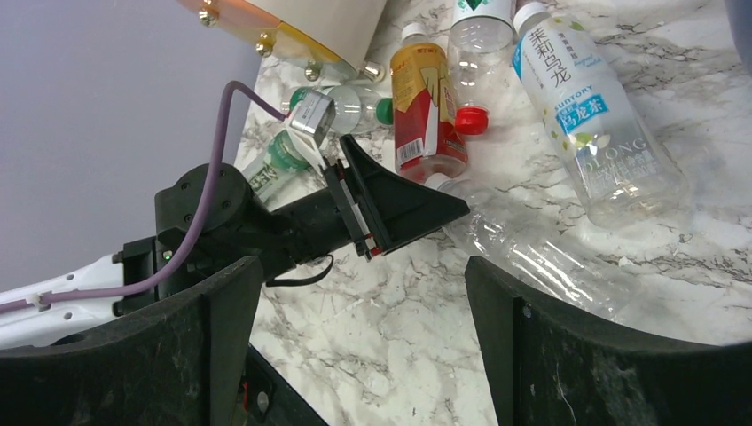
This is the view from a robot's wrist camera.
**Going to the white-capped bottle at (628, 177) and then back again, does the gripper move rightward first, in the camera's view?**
yes

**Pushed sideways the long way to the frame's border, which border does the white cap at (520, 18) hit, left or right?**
left

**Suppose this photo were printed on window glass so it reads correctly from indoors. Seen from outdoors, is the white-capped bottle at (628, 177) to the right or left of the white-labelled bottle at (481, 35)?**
left

